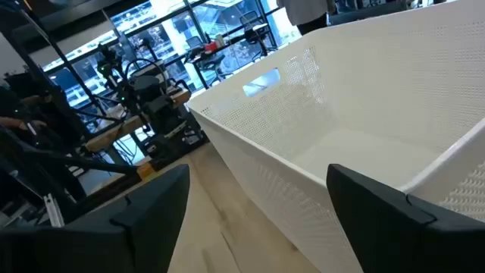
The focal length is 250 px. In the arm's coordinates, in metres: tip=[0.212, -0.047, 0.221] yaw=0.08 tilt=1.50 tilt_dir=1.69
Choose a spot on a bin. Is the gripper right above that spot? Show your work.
Bin: at (378, 144)
Going straight down, the gripper lands: below the image
Offset right in the image ≈ 0.152 m
Offset up in the image ≈ 0.309 m
Image right, in the arm's axes = (cos(yaw), sin(yaw)) = (cos(0.08), sin(0.08)) = (0.997, 0.080)
Image up, in the arm's axes = (-sin(yaw), cos(yaw)) = (-0.080, 0.997)
Move = offset right * image right + offset up * image up = 0.152 * (0.997, 0.080) + 0.309 * (-0.080, 0.997) = (0.127, 0.320) m
Goal = tip + move = (0.212, -0.047) + (0.127, 0.320) = (0.339, 0.273) m
Distance to move = sqrt(0.127^2 + 0.320^2) = 0.344 m
Lined up (within 0.02 m)? 0.344 >= 0.02, so no
